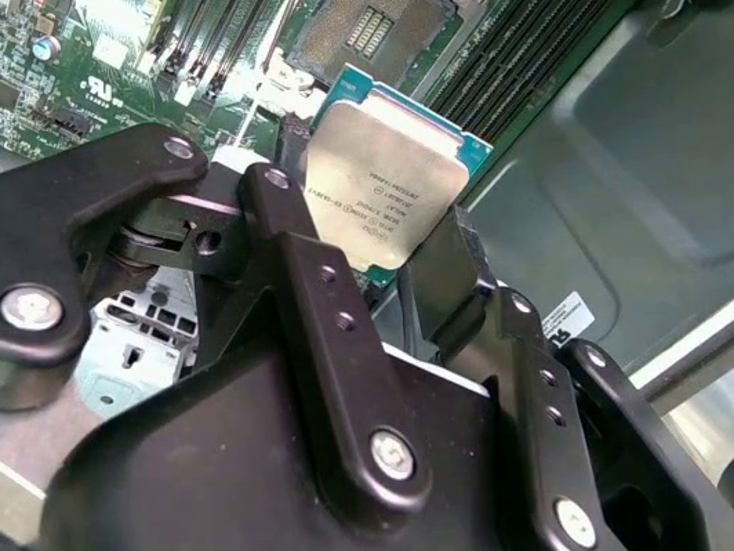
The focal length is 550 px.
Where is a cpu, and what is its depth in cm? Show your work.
Pixel: (385, 188)
Edge pixels: (310, 141), (441, 217)
Span in the image = √((441 − 310)² + (217 − 141)²) = 151 px
Real span ≈ 4.2 cm
Depth = focal length × real span / span in the image = 550 × 4.2 / 151 = 15.3 cm
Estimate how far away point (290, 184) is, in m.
0.111
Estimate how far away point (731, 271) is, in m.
0.146
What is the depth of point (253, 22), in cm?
23.5
